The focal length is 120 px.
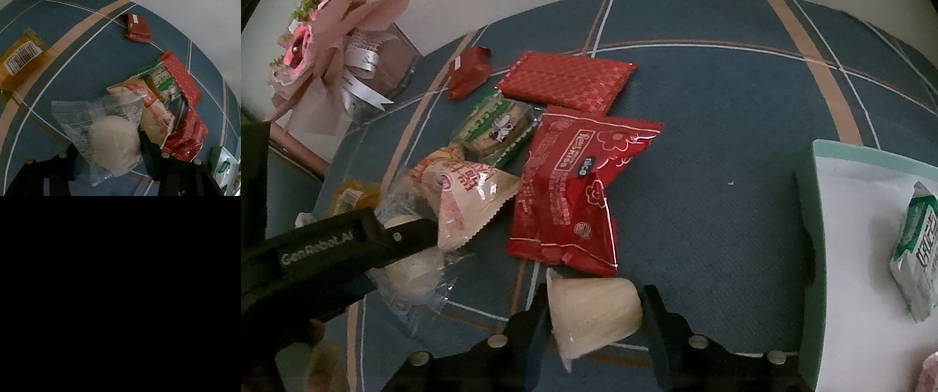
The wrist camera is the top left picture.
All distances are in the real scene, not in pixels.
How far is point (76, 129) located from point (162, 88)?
0.124 meters

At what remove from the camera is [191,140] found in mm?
134

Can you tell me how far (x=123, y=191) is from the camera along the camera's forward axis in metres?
0.118

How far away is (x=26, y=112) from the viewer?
0.111 meters

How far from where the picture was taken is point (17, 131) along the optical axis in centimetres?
9.9

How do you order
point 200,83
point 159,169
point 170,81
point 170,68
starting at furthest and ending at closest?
point 200,83 > point 170,68 > point 170,81 > point 159,169

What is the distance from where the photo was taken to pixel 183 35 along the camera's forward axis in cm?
27.8

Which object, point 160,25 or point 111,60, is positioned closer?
point 111,60

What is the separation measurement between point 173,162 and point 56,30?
0.809 feet

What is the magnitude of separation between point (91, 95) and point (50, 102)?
0.055 m

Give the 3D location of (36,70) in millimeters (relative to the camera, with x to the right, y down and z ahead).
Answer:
(-120, -42, 130)

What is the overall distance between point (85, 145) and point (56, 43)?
0.162m

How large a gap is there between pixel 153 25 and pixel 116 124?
263mm

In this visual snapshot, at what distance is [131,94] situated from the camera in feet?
0.360

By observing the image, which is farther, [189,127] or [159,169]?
[189,127]

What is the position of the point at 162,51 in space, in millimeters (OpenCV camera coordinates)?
(88, -96, 213)

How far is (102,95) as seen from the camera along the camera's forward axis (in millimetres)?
150

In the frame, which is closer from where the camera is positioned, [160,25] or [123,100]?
[123,100]

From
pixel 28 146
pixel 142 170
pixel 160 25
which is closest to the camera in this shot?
pixel 28 146

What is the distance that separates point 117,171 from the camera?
0.302 ft

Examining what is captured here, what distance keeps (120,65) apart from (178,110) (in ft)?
0.410

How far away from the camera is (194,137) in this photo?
13.5 cm

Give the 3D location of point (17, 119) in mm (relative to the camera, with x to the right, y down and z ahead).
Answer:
(-136, 27, 104)
